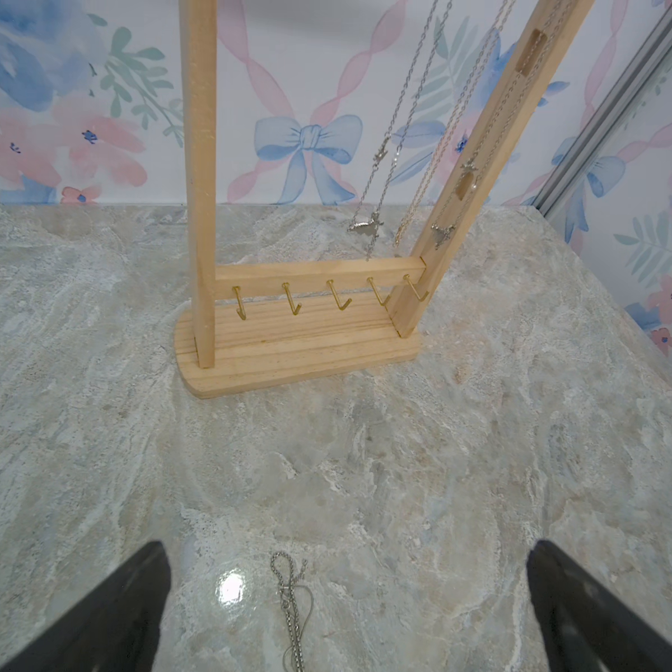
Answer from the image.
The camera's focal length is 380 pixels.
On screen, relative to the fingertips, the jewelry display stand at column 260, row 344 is higher.
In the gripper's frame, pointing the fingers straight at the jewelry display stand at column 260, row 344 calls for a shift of 0.087 meters to the left and 0.075 meters down.
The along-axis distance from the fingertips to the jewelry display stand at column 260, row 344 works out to 0.255 meters.
